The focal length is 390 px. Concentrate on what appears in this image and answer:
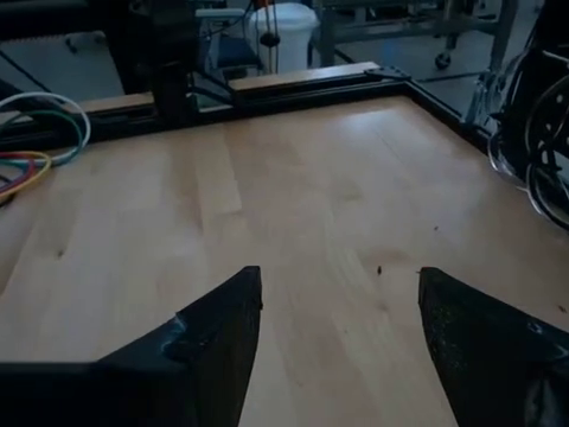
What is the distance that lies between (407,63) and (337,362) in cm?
332.1

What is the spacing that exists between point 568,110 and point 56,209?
1.770ft

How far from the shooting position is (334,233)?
37.2 cm

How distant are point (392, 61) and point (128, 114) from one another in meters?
2.99

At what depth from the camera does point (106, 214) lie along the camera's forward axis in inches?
16.71

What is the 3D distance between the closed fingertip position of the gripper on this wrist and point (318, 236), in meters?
0.26

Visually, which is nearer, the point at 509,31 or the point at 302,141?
the point at 302,141

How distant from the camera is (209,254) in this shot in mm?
360

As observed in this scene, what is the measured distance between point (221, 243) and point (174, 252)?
0.04 m

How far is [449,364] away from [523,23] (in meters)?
3.38

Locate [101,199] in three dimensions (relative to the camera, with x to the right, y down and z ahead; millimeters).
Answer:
(-208, -15, 447)

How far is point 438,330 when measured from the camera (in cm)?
8.9

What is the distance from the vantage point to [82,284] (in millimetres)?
342

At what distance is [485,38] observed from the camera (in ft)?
9.72

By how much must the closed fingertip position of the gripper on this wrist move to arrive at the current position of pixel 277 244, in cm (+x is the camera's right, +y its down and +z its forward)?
(-2.1, 1.1, 25.5)

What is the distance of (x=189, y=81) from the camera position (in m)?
0.56

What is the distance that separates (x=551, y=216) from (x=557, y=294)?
3.31 inches

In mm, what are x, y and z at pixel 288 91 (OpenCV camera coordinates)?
(7, -204, 647)

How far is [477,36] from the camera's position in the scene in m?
3.00

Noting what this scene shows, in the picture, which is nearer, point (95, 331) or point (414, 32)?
point (95, 331)

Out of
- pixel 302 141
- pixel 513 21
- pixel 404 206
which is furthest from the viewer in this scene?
pixel 513 21

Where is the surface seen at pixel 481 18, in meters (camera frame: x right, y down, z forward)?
(1.420, -1.404, 2.696)

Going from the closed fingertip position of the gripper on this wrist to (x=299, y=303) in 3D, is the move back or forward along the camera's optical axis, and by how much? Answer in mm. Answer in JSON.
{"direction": "forward", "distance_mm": 199}

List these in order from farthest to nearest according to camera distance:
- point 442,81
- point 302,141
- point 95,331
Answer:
point 442,81
point 302,141
point 95,331

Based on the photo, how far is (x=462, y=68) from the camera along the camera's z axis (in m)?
3.04

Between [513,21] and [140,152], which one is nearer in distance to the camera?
[140,152]

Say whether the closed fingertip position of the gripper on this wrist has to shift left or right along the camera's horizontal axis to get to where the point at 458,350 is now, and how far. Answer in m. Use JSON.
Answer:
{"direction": "right", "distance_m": 0.022}
